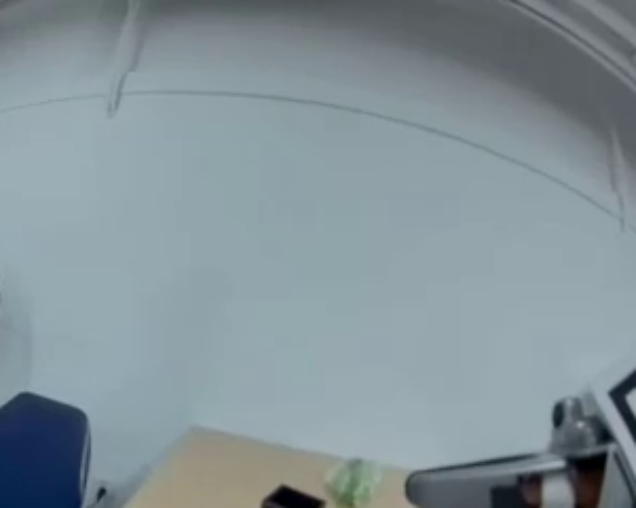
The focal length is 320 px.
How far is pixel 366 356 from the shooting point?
3.872 ft

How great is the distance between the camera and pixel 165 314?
1.100m

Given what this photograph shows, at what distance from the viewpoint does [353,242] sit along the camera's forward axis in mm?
1299

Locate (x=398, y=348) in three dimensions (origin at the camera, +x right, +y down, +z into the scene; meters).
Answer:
(0.312, 0.335, 1.210)

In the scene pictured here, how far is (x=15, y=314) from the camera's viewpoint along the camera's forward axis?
98.0 centimetres

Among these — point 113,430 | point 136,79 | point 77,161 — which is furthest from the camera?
point 136,79

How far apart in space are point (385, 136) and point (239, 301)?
36.89 inches

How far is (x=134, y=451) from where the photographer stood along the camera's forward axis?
0.913 metres

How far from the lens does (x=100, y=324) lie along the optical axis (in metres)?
1.041

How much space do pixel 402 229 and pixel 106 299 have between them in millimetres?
1208

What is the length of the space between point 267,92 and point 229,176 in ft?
1.519

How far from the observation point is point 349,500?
0.662 metres

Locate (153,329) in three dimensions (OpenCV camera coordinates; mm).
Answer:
(-614, 262, 1074)

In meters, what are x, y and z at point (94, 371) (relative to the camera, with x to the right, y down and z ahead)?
(-0.870, 0.426, 0.980)

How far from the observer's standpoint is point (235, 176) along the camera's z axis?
130.8 cm

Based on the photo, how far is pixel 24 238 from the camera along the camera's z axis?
3.578ft

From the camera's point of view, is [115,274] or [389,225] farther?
[389,225]

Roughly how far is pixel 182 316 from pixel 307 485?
29.45 inches

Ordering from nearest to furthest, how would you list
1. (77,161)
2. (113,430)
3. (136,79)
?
1. (113,430)
2. (77,161)
3. (136,79)

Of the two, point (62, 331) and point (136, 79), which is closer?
point (62, 331)

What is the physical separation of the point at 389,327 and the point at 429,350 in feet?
0.603

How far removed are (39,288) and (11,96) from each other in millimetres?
1261

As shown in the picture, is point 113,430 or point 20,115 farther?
point 20,115
